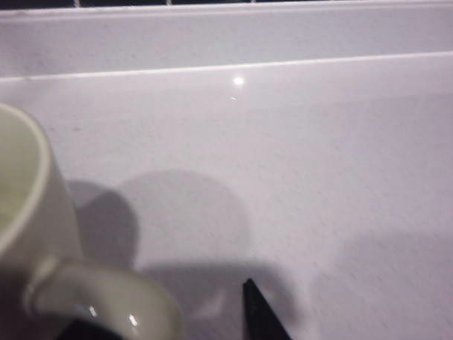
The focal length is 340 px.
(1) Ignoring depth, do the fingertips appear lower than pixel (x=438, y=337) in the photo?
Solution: no
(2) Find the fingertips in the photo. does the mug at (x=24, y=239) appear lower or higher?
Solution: higher
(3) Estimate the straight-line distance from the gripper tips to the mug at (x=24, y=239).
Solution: 1.7 in
